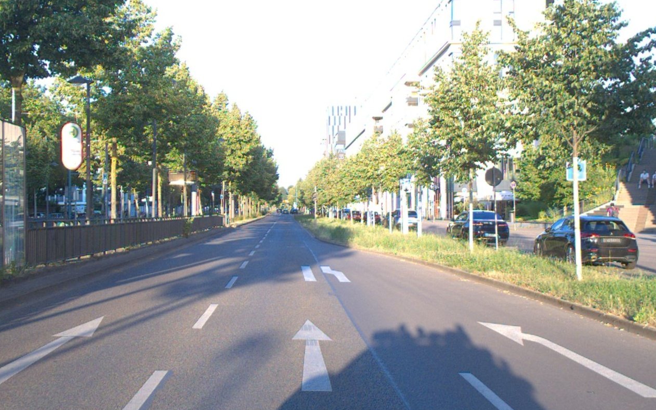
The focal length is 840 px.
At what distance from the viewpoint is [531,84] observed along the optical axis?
61.3ft

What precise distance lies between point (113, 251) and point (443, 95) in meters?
11.6

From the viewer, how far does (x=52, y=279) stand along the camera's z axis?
1657cm

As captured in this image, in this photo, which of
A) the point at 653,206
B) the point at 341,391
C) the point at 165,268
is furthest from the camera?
the point at 653,206

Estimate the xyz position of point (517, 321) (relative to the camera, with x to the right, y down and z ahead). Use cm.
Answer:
(283, 166, 1265)

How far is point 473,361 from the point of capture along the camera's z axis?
900 centimetres

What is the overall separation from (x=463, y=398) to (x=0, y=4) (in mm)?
13001

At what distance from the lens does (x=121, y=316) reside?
477 inches

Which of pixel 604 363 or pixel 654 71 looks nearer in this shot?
pixel 604 363

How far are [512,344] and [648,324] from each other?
7.65 feet

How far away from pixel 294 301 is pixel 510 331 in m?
4.44

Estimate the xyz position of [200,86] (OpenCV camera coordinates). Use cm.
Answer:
(-714, -633, 4671)

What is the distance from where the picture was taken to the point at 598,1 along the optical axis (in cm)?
1835

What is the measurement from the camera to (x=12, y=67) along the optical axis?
1679 centimetres

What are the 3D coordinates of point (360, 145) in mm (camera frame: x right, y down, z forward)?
(2183, -3864, 57383)

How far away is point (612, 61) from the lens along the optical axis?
16.6 metres

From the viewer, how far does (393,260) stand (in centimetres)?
2755

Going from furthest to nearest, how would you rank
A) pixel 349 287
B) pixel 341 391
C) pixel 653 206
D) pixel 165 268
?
pixel 653 206, pixel 165 268, pixel 349 287, pixel 341 391

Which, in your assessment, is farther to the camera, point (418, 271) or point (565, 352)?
point (418, 271)

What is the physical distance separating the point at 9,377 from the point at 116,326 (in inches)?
139

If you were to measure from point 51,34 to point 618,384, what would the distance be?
12.3m

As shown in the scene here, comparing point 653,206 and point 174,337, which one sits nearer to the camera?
point 174,337

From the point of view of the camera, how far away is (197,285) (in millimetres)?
17708
